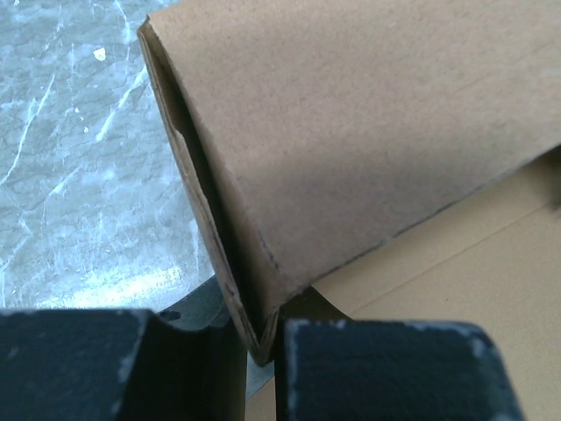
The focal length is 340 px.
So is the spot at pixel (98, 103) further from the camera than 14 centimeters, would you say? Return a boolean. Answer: true
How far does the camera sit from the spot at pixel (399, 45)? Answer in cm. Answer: 9.7 centimeters
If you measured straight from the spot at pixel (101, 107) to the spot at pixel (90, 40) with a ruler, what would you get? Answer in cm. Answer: 5.5 centimeters
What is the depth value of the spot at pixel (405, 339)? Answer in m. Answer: 0.033 meters
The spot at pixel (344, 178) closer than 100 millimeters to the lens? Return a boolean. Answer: true
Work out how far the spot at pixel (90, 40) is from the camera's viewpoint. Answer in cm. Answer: 24.8 centimeters
